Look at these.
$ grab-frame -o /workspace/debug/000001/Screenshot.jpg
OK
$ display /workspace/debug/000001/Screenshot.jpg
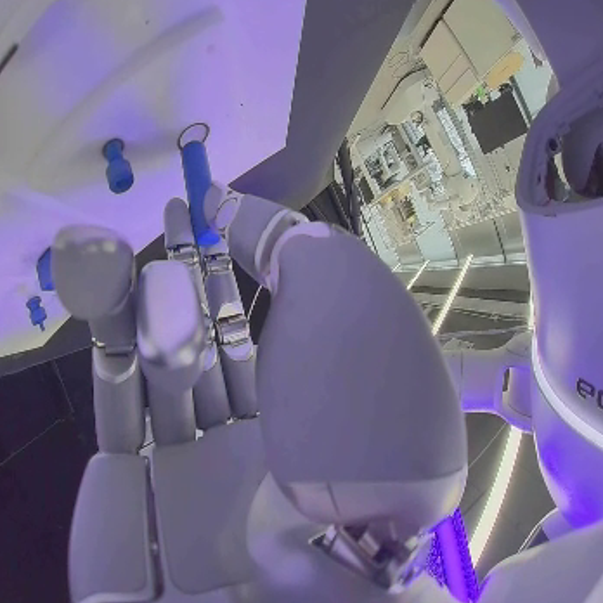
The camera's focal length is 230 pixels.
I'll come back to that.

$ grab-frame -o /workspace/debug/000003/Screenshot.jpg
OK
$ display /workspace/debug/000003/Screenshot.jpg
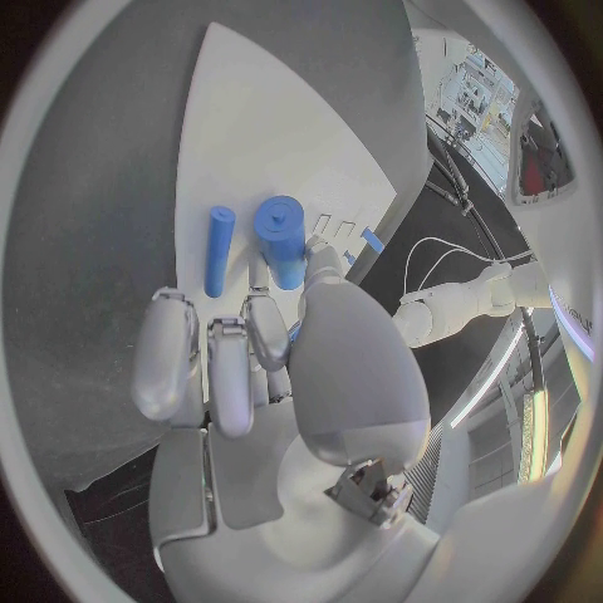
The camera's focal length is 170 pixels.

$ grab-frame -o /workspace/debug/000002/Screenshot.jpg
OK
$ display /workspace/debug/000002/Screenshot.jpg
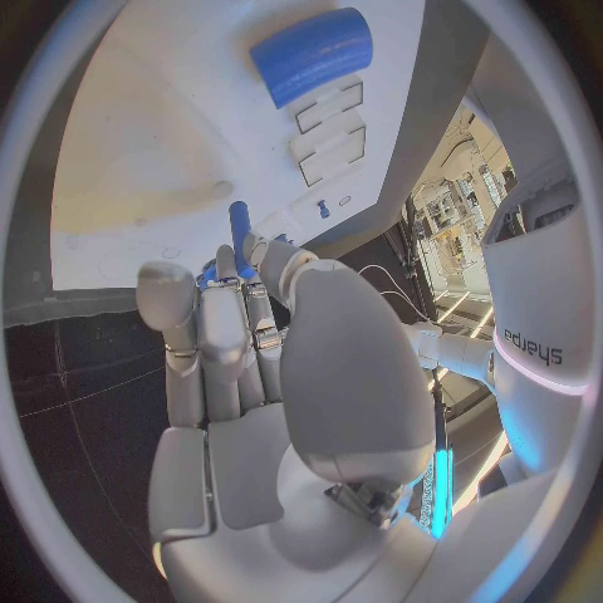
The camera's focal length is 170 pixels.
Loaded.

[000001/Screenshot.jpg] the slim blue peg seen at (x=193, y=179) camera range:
124 mm
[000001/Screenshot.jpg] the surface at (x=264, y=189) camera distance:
317 mm
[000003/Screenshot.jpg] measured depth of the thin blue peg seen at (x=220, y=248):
86 mm
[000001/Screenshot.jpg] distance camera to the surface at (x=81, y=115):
57 mm
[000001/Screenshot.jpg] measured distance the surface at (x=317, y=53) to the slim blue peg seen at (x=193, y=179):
117 mm
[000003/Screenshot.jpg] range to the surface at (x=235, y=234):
106 mm
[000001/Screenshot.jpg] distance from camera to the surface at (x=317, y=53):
131 mm
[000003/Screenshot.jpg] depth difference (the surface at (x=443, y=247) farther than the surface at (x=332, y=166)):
406 mm
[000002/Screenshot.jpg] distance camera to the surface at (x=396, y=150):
179 mm
